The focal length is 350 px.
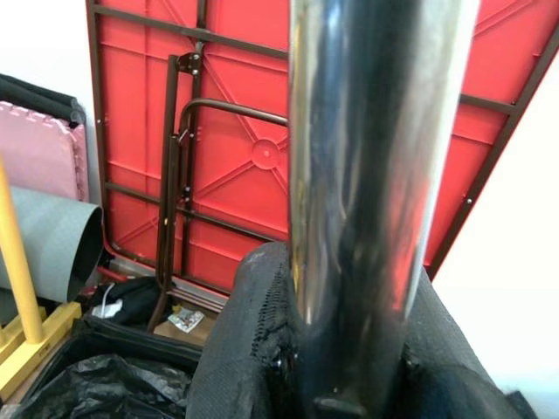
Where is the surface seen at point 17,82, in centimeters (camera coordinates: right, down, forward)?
(-70.3, -32.8, 94.6)

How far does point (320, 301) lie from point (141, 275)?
1.169 m

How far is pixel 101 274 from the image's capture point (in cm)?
114.8

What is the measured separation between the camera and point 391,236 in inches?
2.44

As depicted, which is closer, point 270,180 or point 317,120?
point 317,120

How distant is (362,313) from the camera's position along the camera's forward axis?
0.066 meters

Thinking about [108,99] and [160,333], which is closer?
[108,99]

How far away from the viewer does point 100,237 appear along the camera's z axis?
1.012 metres

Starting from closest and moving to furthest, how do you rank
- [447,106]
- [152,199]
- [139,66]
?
1. [447,106]
2. [139,66]
3. [152,199]

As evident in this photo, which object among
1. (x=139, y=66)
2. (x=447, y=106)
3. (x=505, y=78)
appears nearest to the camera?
(x=447, y=106)

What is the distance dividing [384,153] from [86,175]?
3.620ft

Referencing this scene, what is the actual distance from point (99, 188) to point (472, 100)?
947mm

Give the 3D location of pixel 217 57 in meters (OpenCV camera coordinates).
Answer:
(-0.126, -0.299, 0.714)

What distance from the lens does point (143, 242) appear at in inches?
39.27

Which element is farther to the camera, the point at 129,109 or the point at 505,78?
the point at 129,109

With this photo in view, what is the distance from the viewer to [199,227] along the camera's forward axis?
0.917m

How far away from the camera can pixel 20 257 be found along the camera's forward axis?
793 mm

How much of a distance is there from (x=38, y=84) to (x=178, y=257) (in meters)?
0.599

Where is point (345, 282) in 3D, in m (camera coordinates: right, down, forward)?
(0.012, 0.014, 0.065)

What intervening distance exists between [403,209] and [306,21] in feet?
0.114

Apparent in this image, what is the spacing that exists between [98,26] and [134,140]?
25.3cm

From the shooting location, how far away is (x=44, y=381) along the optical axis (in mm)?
645

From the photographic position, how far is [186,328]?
1.093m
